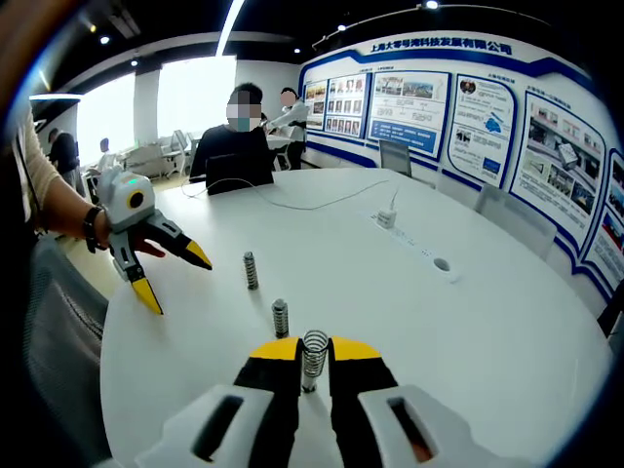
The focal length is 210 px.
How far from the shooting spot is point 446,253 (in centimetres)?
39.5

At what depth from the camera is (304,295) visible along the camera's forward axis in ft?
0.898

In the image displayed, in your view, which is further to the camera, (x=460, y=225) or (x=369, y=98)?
(x=369, y=98)

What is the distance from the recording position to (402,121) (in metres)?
2.007

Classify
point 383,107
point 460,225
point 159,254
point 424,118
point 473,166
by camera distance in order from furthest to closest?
point 383,107 → point 424,118 → point 473,166 → point 460,225 → point 159,254

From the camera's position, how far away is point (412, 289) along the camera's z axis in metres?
0.296

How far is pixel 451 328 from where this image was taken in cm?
22.8

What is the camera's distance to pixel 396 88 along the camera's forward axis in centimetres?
186.7

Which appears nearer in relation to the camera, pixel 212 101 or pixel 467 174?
pixel 467 174

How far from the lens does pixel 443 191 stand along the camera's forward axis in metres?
1.842

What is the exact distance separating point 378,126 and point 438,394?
2.870 m

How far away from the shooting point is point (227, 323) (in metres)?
0.220

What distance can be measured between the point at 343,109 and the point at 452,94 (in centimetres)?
188.9

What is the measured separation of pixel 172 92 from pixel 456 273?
15.737 ft

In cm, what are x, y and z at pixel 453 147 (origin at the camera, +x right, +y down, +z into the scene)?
(138.8, -93.7, 156.3)

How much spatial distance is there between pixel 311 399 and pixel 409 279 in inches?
9.66

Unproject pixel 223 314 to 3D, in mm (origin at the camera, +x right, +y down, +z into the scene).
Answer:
(-116, 93, 230)
